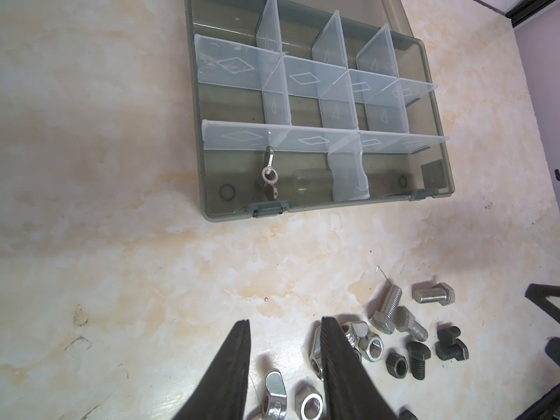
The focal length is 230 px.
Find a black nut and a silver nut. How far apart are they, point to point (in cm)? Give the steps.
Black nut: at (395, 362), depth ≈ 26.2 cm
Silver nut: at (369, 344), depth ≈ 25.1 cm
Difference across the image ≈ 4.1 cm
Depth difference = 26.2 − 25.1 = 1.1 cm
Total distance = √(difference across the image² + depth difference²) = √(4.1² + 1.1²) = 4.2 cm
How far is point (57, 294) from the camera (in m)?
0.168
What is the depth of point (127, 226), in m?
0.191
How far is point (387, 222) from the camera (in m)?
0.303
